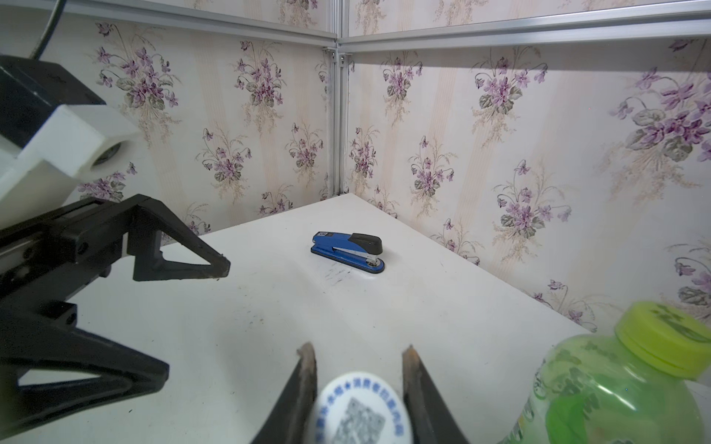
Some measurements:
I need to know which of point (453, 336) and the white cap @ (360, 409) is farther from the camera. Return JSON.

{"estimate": "point (453, 336)"}

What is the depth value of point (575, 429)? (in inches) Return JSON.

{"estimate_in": 5.5}

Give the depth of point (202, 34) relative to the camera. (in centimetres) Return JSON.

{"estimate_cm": 50.4}

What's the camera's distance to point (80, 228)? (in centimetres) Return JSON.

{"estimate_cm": 14.7}

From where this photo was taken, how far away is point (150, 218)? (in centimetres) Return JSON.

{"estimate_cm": 18.8}

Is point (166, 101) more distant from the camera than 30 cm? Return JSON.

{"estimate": true}

